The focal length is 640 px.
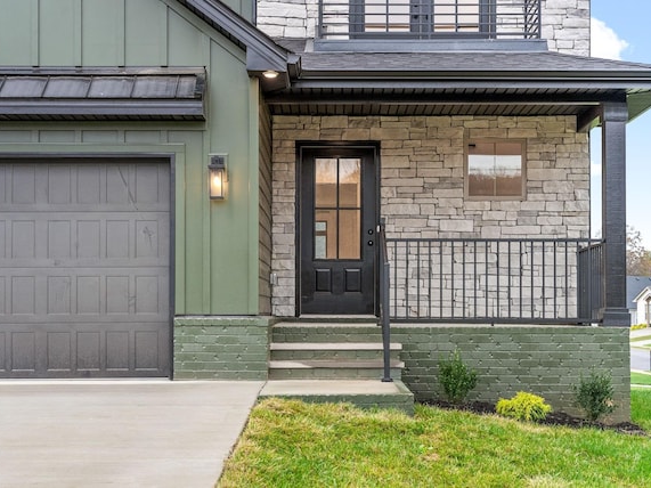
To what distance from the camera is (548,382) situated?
247 inches

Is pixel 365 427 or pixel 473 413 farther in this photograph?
pixel 473 413

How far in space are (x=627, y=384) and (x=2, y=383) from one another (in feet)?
19.0

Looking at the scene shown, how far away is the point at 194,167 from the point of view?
581 cm

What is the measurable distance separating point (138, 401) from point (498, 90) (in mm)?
4325

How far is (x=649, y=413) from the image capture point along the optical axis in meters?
7.09

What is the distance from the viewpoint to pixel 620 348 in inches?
245

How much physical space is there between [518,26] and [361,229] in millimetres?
3065

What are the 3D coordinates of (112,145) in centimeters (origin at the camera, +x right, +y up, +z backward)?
(-191, 89, -583)

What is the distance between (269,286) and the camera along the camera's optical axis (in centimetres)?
695

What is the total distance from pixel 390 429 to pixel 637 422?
10.7 ft

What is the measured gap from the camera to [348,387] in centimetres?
532

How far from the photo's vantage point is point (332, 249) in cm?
746

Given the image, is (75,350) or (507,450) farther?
(75,350)

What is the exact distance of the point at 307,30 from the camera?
7811mm

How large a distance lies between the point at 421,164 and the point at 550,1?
2545 millimetres

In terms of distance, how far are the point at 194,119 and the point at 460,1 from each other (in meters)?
3.95

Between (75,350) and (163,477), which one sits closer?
(163,477)

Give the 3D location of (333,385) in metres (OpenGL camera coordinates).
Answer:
(0.07, -1.19, -5.41)

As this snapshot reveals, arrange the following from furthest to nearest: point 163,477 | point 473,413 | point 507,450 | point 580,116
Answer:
point 580,116, point 473,413, point 507,450, point 163,477

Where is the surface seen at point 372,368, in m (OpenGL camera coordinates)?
(0.42, -1.12, -5.79)

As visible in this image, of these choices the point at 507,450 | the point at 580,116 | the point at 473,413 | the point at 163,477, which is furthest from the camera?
the point at 580,116

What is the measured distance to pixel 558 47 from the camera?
300 inches
